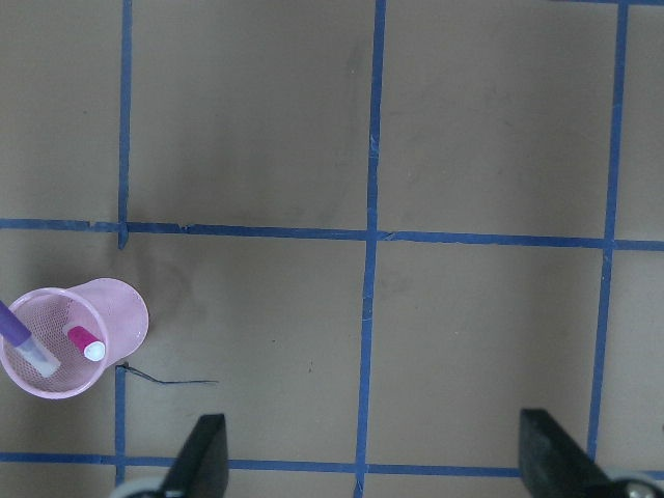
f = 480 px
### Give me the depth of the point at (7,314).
35.2cm

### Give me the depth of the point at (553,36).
47.3cm

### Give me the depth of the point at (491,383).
49.6cm

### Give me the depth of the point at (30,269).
48.4cm

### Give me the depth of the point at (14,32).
46.8cm

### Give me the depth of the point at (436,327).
49.2cm

